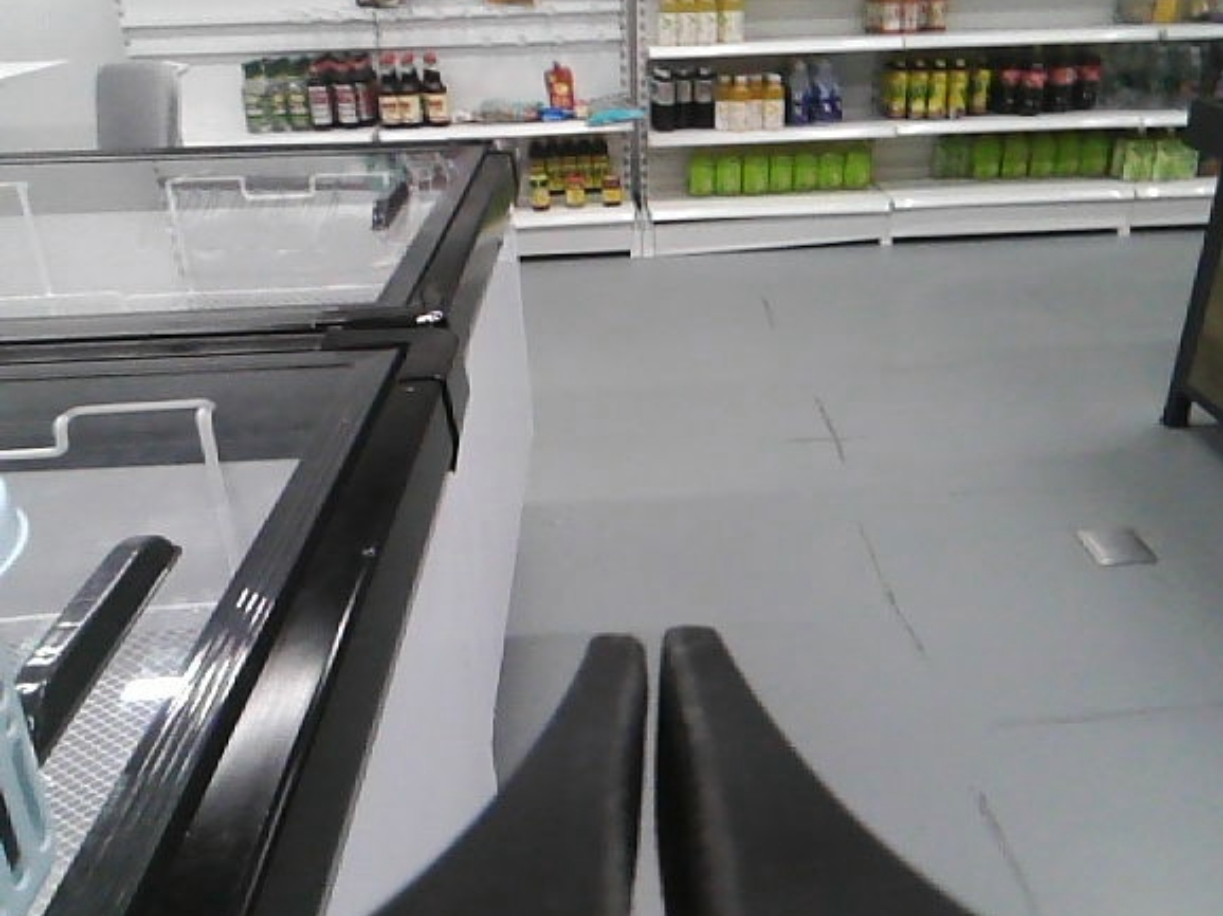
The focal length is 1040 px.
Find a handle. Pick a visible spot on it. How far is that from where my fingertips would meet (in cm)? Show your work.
Where the fingertips would meet: at (654, 700), depth: about 12.0 cm
Handle: at (58, 675), depth: about 46.8 cm
Forward = object depth - fingertip depth = 46.8 - 12.0 = 34.8 cm
Right of the fingertips: about -26.4 cm
Down from the fingertips: about 7.5 cm
Straight-line distance = sqrt(forward^2 + right^2 + down^2) = sqrt(34.8^2 + (-26.4)^2 + 7.5^2) = 44.3 cm
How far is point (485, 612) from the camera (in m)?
1.12
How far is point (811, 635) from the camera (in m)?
1.85
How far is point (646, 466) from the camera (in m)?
2.44
